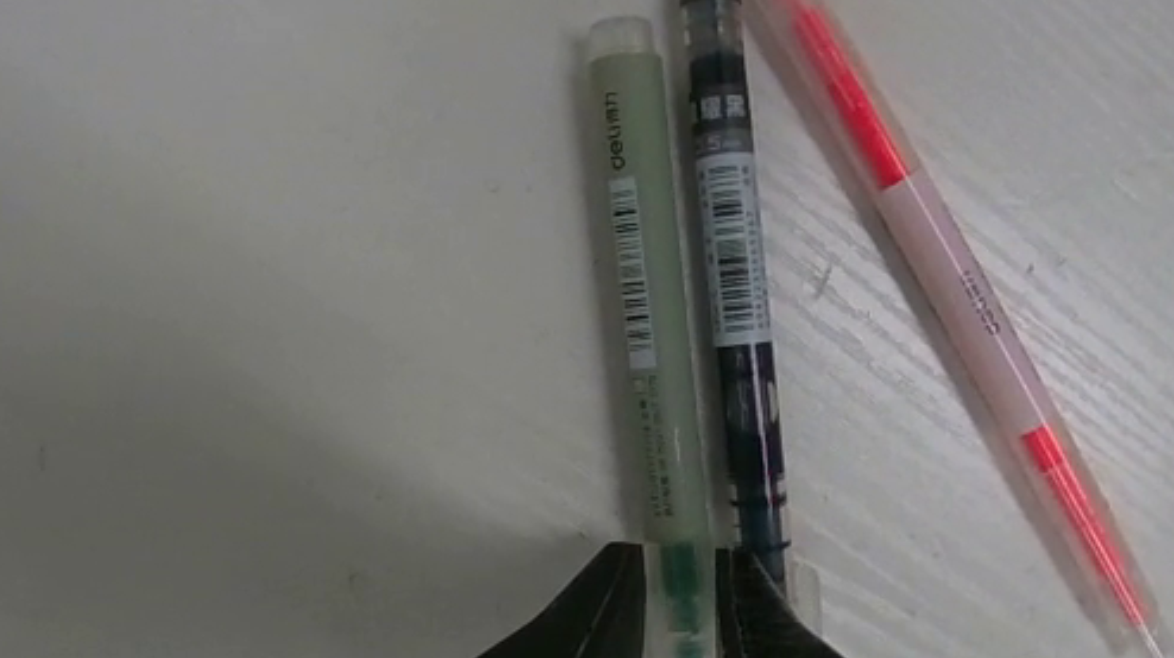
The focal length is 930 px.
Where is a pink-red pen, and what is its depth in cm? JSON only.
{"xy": [783, 1], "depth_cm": 14.8}
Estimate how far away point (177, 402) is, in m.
0.142
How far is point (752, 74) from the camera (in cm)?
15.0
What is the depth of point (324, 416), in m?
0.146
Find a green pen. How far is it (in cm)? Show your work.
Pixel: (628, 105)
Edge pixels: (630, 391), (694, 384)
Size in pixels = √((694 - 630)² + (391 - 384)²) = 64 px
Real size ≈ 1.0 cm
Distance = focal length · real size / size in pixels = 930 · 1.0 / 64 = 14.5 cm
